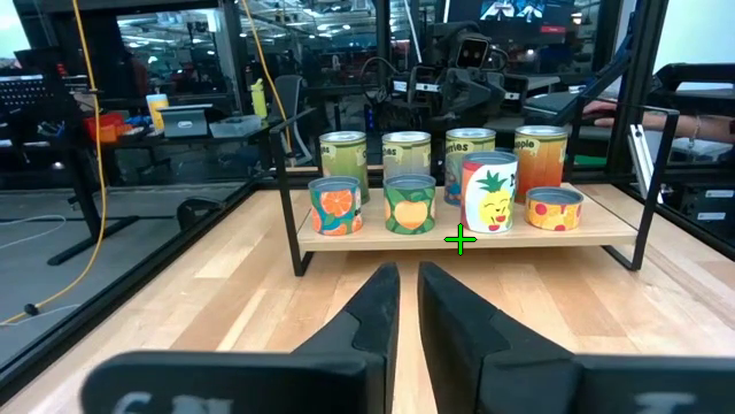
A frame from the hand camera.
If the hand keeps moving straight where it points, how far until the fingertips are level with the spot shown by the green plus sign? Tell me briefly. The spot shown by the green plus sign: 12.0 inches.
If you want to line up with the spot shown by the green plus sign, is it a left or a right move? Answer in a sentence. I'm going with right.
